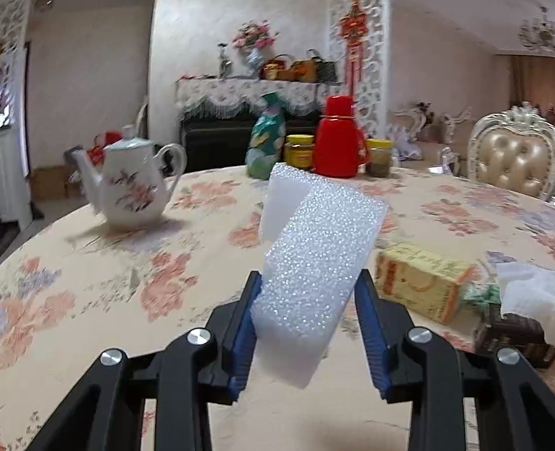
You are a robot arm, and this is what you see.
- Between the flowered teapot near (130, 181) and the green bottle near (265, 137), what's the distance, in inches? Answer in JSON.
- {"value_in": 17.3}
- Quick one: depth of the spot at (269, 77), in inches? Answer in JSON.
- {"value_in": 97.1}
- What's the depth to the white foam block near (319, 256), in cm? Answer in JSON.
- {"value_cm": 11.2}
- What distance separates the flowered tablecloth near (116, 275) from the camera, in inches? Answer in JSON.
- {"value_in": 13.6}
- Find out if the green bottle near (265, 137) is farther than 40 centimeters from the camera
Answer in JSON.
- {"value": true}
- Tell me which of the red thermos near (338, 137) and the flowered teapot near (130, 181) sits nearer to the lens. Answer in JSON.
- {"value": "flowered teapot"}
